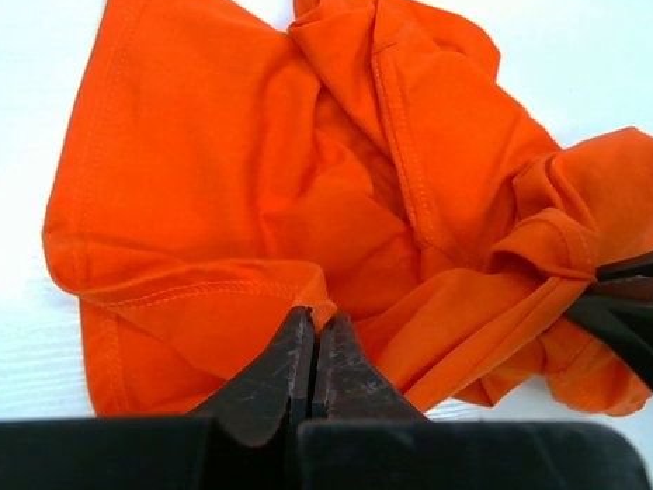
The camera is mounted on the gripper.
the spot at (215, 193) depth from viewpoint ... 291 mm.
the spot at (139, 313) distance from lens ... 256 mm.
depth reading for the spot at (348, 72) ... 299 mm.
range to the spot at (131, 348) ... 266 mm.
